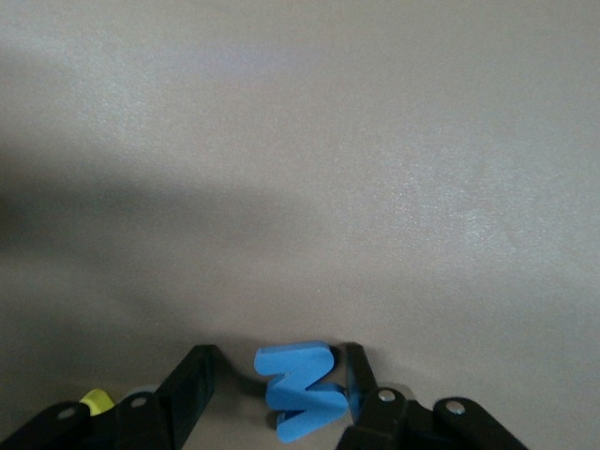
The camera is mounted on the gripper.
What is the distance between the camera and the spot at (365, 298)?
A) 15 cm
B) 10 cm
A
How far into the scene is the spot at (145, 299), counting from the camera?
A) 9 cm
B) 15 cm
B
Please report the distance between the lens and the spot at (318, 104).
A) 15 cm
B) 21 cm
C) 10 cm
A
